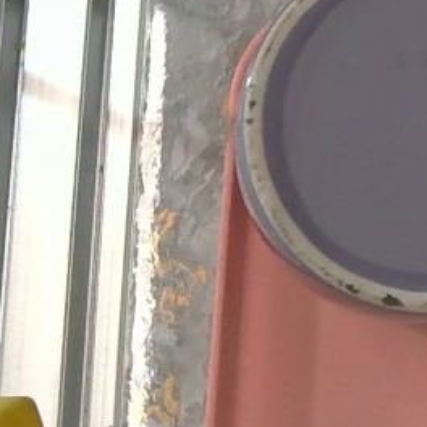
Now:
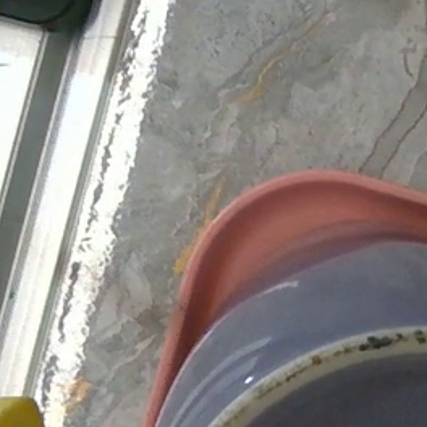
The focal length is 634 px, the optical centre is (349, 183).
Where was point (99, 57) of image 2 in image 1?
out of view
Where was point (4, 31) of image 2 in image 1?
out of view
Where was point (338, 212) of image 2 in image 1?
hidden
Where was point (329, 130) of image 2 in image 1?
out of view
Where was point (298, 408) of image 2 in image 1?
[319, 12]
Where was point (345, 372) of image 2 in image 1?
out of view
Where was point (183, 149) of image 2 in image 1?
[211, 23]
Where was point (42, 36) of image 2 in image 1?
out of view
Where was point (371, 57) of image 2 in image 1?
out of view
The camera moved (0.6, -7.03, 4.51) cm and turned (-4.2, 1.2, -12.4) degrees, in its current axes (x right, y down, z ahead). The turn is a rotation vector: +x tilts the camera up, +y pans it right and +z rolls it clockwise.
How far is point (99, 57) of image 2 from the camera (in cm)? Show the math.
In image 1: out of view, so can't triangulate
Depth ≈ 16.3 cm
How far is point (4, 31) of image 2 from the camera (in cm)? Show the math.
In image 1: out of view, so can't triangulate
Depth ≈ 16.2 cm
